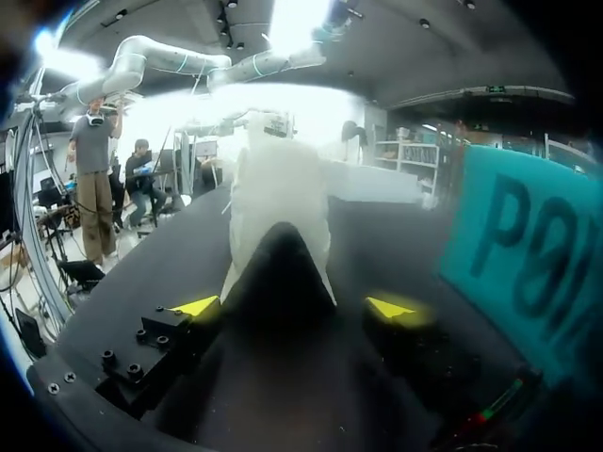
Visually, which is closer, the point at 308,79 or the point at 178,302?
the point at 178,302

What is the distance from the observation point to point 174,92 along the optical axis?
10.370ft

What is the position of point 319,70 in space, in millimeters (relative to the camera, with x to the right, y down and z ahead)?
(578, -3707, 3540)

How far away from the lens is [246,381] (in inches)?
3.36

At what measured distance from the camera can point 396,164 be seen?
3.95 meters

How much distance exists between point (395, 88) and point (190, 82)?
467.1 cm

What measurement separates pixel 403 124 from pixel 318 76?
2.43 m

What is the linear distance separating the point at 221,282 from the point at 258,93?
4.78 metres

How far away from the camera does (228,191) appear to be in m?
0.59

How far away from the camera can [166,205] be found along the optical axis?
5.936 feet

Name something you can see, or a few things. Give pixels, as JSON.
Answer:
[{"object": "shoe", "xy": [278, 188]}]

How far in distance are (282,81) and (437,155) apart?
11.882 ft

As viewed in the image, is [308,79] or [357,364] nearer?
[357,364]

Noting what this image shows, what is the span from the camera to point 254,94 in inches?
145.81

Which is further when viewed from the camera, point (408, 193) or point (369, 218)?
point (408, 193)

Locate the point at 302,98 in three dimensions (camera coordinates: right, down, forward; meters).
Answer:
(0.181, -3.032, 3.919)

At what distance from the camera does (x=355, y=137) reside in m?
4.49

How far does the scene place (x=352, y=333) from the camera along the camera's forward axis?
124mm
